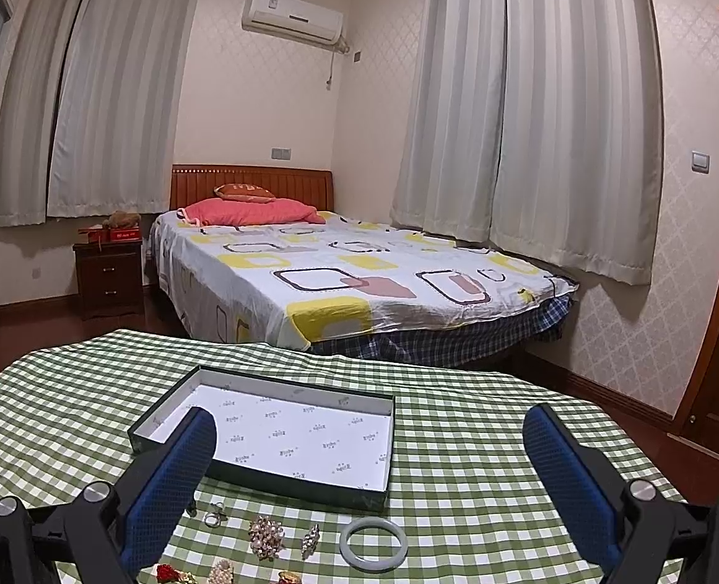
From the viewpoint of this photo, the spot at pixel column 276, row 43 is 2.53 meters away.
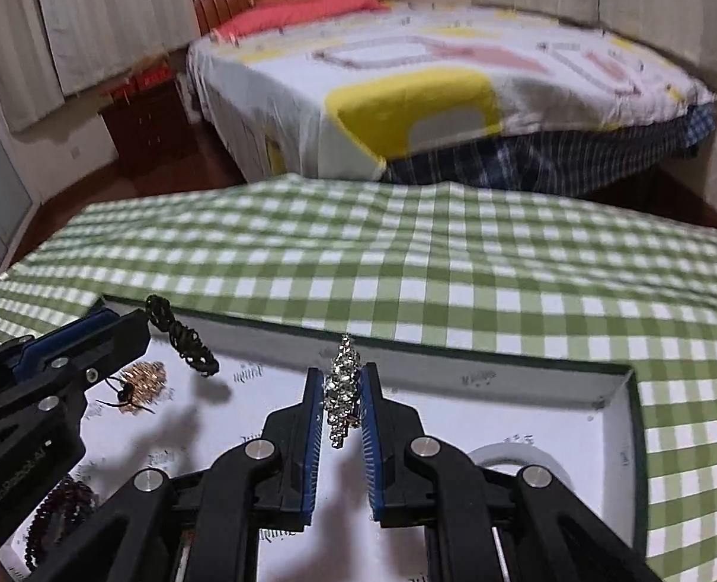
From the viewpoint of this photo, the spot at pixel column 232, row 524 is 0.05 meters away.
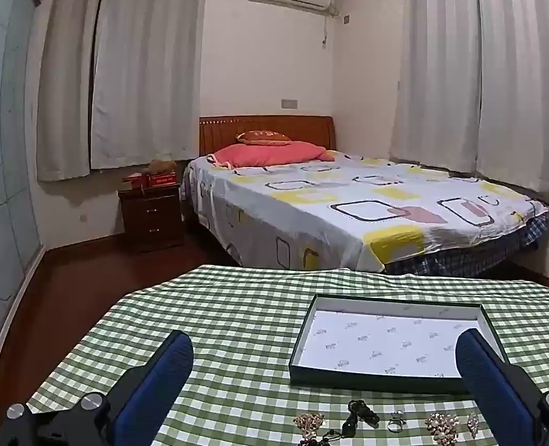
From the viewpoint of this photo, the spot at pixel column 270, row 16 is 2.53 meters away.
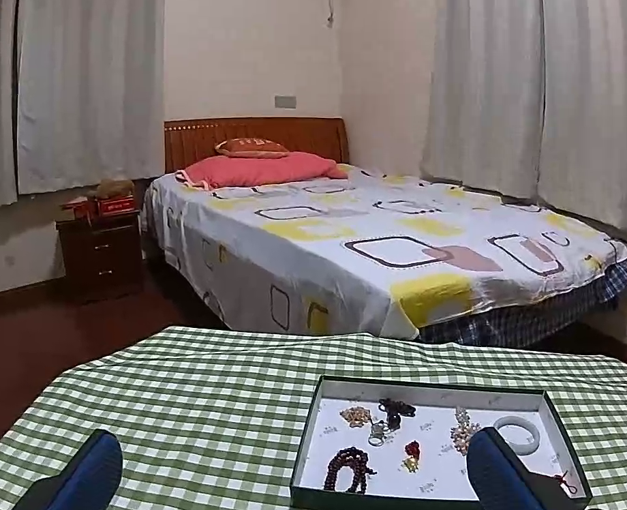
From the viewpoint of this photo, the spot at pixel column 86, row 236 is 1.96 meters away.
